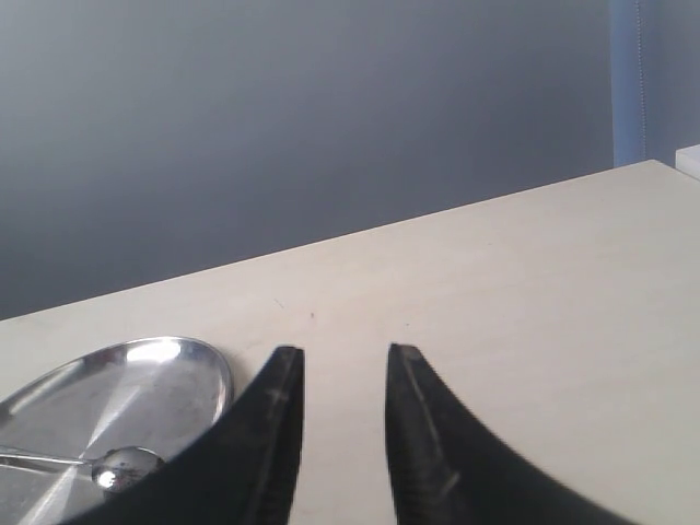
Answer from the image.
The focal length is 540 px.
Straight-line distance, the plate seen at column 143, row 378 to the surface at column 319, row 58?
Just about 54.5 centimetres.
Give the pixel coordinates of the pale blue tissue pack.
I can't answer that: there isn't a pale blue tissue pack in the photo.
